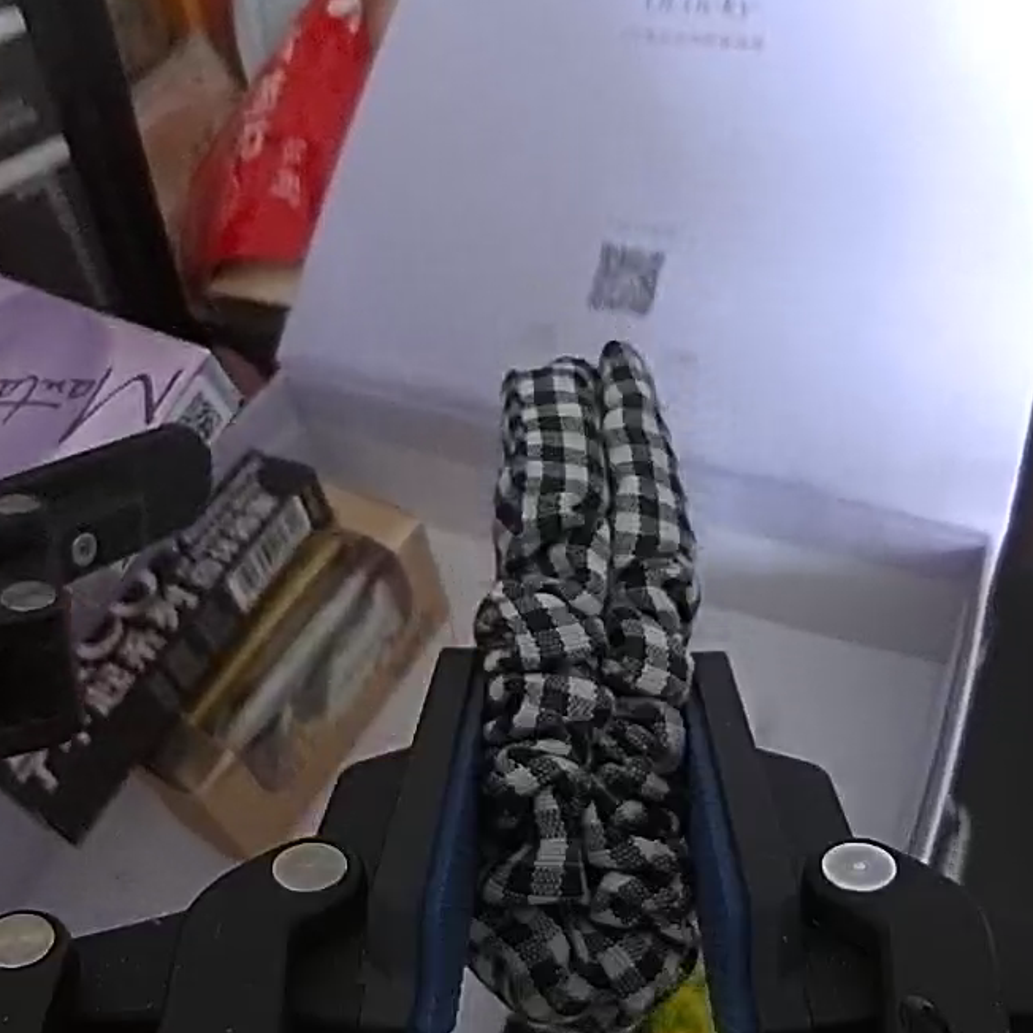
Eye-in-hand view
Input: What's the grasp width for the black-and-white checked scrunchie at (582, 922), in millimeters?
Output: 23 mm
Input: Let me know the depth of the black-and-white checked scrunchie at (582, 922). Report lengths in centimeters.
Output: 9.5 cm
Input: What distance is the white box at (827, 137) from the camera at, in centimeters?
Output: 25.1 cm
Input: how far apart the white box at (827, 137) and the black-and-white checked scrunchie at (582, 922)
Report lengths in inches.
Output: 8.4 in
